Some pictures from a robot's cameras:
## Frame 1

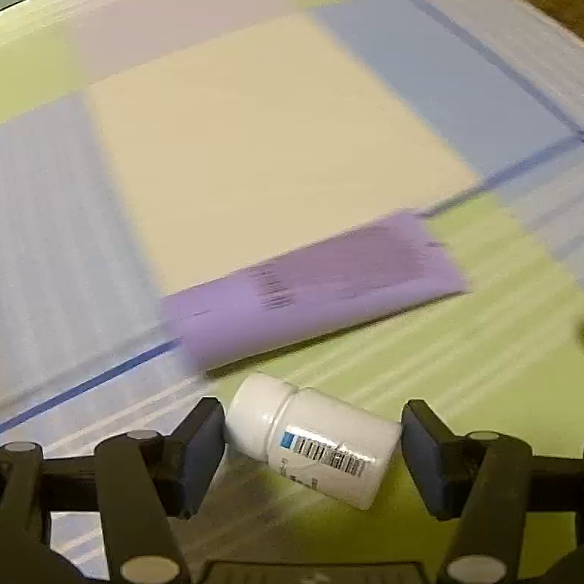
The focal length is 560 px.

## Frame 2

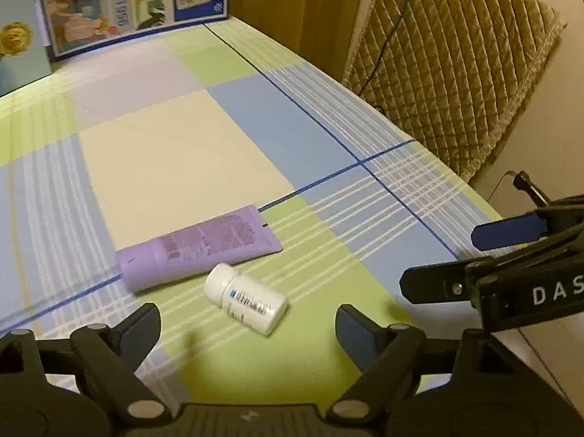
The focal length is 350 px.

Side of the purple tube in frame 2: left.
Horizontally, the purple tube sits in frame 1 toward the right.
